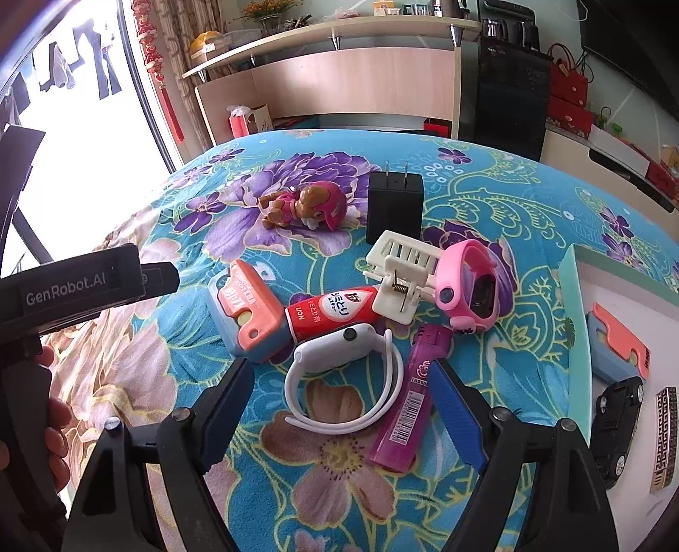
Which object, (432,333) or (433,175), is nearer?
(432,333)

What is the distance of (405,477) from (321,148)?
379mm

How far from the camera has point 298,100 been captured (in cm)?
124.3

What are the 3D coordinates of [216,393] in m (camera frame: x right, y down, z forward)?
(-0.045, 0.037, 0.083)

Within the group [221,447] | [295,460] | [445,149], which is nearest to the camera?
[221,447]

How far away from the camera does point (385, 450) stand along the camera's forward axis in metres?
0.100

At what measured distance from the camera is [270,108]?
1330mm

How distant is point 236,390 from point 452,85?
4.698ft

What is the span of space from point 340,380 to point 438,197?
189 millimetres

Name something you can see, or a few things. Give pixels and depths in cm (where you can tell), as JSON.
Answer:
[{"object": "pink toy dog", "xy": [305, 204], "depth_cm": 18.8}, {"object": "patterned bar", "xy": [664, 437]}, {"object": "white clip", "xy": [402, 276], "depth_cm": 12.9}, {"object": "purple lighter", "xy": [407, 403], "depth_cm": 11.2}, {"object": "red tube", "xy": [331, 314], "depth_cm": 13.7}, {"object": "pink watch", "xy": [470, 293]}]

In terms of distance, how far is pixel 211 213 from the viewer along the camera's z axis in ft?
0.837

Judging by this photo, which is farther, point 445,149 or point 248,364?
point 445,149

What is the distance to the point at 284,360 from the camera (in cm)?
14.3

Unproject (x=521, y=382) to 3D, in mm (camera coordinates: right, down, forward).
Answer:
(104, 51, 114)

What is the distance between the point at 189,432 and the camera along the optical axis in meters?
0.063

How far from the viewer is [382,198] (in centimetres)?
16.3

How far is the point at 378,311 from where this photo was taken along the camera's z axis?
5.48 inches

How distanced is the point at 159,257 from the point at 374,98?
1380 mm
